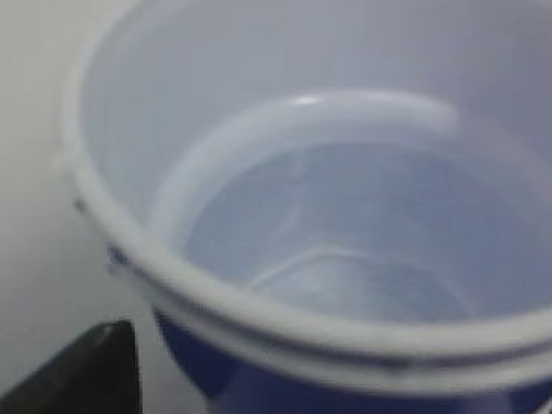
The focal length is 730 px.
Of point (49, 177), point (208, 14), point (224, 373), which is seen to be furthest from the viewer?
point (49, 177)

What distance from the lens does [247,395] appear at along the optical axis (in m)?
0.080

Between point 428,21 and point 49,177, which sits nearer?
point 428,21

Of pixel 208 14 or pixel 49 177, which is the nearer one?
pixel 208 14

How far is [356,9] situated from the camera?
0.372 ft

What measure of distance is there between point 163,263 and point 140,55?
0.040m

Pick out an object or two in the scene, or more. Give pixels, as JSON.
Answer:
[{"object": "little water", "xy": [362, 236]}]

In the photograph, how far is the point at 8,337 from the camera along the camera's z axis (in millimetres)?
160

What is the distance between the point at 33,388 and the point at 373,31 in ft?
0.232

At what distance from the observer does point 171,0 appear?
0.323 ft

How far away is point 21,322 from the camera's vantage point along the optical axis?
0.162m

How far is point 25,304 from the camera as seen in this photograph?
0.165 metres

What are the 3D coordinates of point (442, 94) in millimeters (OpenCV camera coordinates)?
(28, -19, 119)

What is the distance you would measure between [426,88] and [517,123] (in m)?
0.016

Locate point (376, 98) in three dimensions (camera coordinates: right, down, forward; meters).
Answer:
(0.017, -0.018, 0.121)

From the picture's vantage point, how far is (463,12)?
0.110 metres

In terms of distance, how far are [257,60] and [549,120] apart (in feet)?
0.150

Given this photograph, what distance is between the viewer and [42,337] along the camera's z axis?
16.0 centimetres
